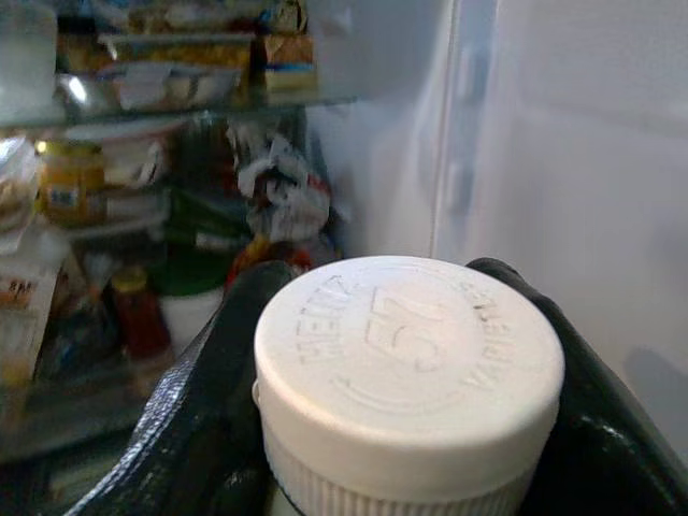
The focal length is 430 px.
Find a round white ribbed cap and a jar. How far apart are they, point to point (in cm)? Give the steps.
Round white ribbed cap: pixel (412, 371), depth ≈ 5.5 cm
Jar: pixel (142, 327), depth ≈ 49.0 cm
Gap in the image plane ≈ 24.7 cm
Depth gap = 49.0 - 5.5 = 43.5 cm
Distance = √(gap in the image plane² + depth gap²) = √(24.7² + 43.5²) = 50.0 cm
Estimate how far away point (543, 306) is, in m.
0.069
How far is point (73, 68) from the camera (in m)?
0.470
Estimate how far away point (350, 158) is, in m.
0.514
